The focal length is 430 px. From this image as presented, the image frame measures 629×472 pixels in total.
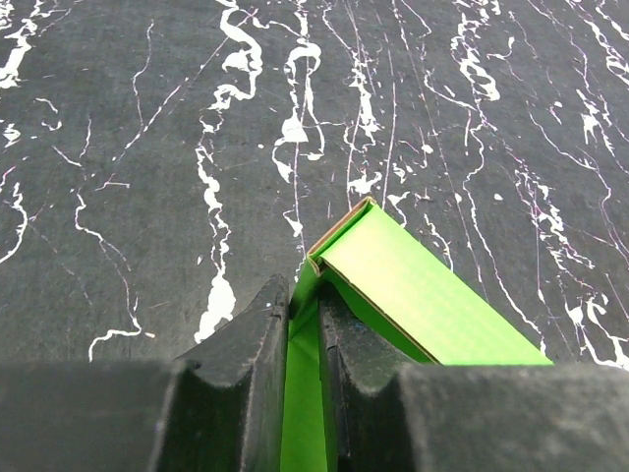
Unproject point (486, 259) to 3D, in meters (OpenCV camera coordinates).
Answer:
(0.087, 0.012, 0.216)

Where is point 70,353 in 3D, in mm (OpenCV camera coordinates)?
(-86, 42, 148)

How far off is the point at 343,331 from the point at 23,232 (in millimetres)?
143

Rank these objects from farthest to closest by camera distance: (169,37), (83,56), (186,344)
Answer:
(169,37), (83,56), (186,344)

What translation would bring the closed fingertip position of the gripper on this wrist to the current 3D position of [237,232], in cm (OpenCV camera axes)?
(-3.0, -2.1, 4.1)

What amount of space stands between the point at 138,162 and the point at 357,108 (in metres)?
0.129

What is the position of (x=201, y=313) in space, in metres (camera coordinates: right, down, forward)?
(-0.044, 0.030, 0.167)

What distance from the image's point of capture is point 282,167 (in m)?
0.217

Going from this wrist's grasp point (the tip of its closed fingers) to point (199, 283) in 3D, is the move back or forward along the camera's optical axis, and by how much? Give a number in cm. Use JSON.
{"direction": "forward", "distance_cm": 2.4}

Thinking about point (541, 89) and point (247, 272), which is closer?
point (247, 272)

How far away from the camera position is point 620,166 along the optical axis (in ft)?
0.947

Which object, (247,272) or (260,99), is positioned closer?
(247,272)

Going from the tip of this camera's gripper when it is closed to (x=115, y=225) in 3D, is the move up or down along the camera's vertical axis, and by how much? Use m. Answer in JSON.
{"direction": "up", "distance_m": 0.023}

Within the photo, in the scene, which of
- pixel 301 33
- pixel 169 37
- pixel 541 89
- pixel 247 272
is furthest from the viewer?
pixel 541 89

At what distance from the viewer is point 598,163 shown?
11.19 inches

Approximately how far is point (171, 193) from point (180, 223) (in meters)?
0.017

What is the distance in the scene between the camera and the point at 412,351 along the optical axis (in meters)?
0.100

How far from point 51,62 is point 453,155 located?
0.741 feet

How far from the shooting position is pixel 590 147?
11.53 inches

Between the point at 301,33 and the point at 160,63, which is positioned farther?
the point at 301,33

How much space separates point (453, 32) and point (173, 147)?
0.804 ft

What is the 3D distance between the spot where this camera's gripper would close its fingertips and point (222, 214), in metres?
0.064

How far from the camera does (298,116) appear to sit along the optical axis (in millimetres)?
240

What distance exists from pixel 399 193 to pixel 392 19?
17.0 centimetres

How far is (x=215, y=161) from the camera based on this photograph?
208mm

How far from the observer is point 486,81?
1.004ft

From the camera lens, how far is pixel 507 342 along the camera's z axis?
103 millimetres
